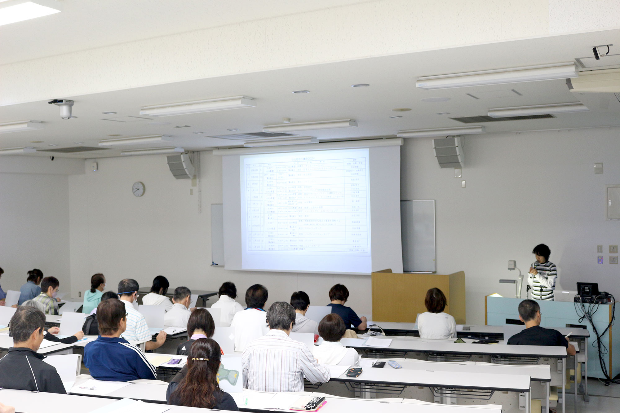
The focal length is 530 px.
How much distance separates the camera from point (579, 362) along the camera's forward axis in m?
5.47

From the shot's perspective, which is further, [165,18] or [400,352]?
[400,352]

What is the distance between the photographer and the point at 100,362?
11.7 ft

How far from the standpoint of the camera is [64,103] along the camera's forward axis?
4.83m

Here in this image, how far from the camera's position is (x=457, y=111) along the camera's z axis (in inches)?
229

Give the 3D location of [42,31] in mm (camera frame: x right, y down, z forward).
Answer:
(-1946, -1277, 3865)

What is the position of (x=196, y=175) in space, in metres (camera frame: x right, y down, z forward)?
(-2.14, -0.58, 10.01)

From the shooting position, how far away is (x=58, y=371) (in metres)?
3.62

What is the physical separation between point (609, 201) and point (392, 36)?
4952mm

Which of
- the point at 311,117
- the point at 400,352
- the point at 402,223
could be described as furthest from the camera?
the point at 402,223

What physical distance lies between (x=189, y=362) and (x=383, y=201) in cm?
587

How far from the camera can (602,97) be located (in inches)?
184

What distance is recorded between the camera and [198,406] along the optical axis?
103 inches

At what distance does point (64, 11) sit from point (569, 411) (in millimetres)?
5468

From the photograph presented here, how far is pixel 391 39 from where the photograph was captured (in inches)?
137

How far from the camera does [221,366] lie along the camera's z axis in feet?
10.4

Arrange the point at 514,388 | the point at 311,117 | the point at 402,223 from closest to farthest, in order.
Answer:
the point at 514,388, the point at 311,117, the point at 402,223

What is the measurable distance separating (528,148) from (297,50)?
15.8 feet

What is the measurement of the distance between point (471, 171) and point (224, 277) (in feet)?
15.7

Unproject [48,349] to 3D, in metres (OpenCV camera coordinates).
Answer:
(-2.33, 1.28, 4.72)

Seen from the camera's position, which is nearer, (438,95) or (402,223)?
(438,95)

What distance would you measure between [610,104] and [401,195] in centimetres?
355
